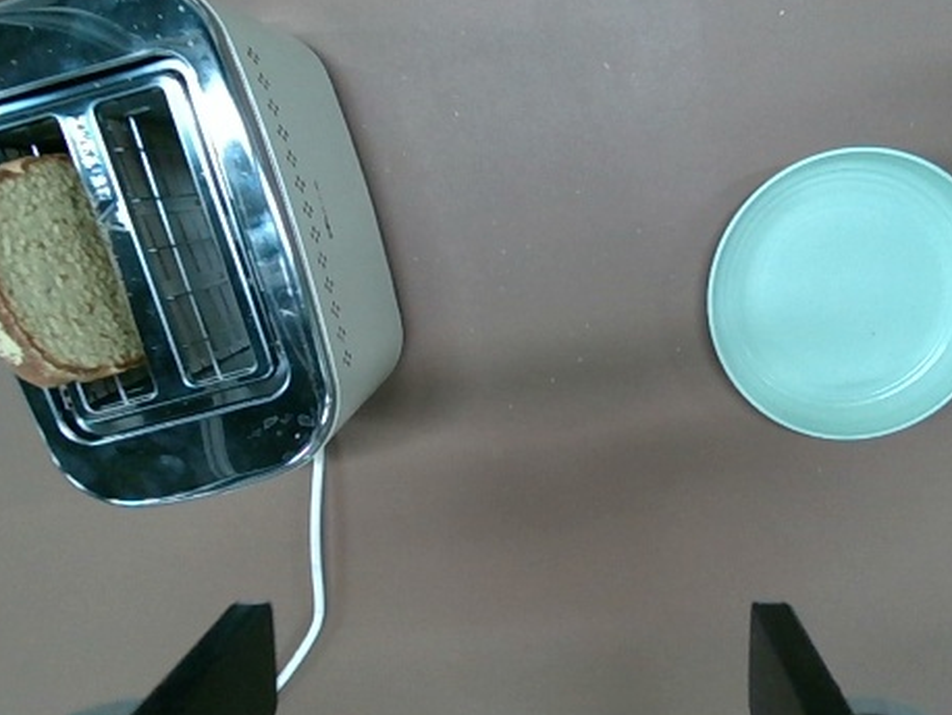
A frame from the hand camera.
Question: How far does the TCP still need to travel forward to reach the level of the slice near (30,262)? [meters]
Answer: That'd be 0.197 meters.

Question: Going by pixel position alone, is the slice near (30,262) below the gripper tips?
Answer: No.

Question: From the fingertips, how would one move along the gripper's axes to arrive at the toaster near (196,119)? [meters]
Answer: The move is 0.159 meters to the left, 0.133 meters up and 0.215 meters forward.

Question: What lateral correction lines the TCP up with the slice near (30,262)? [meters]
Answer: Roughly 0.228 meters to the left.

